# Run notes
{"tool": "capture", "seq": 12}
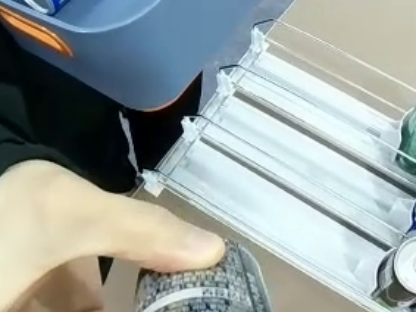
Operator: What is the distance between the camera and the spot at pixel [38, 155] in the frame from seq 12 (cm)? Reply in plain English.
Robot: By my estimate, the spot at pixel [38, 155] in the frame from seq 12 is 23.2 cm from the camera.
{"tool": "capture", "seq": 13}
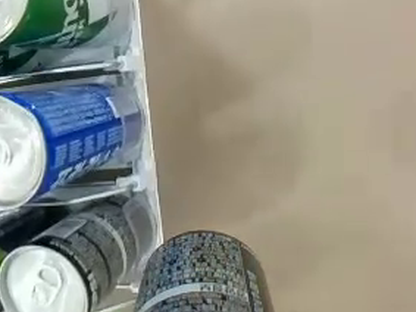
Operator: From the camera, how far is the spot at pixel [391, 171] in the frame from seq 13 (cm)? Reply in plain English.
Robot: From where the picture was taken, the spot at pixel [391, 171] in the frame from seq 13 is about 33.6 cm away.
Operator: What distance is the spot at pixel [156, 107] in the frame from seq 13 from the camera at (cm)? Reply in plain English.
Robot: The camera sees the spot at pixel [156, 107] in the frame from seq 13 at a depth of 35.7 cm.
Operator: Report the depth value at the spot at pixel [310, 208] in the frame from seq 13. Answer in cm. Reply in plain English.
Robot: The z-distance from the camera to the spot at pixel [310, 208] in the frame from seq 13 is 35.0 cm.
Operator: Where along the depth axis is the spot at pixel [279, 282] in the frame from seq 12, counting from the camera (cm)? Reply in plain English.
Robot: The spot at pixel [279, 282] in the frame from seq 12 appears at a camera distance of 56.0 cm.
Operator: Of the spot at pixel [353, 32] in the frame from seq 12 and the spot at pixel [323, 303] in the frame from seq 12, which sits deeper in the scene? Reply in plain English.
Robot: As for the spot at pixel [353, 32] in the frame from seq 12 and the spot at pixel [323, 303] in the frame from seq 12, the farther away is the spot at pixel [353, 32] in the frame from seq 12.
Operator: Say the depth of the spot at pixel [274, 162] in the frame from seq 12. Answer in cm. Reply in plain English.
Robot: Measured from the camera, the spot at pixel [274, 162] in the frame from seq 12 is 60.9 cm away.
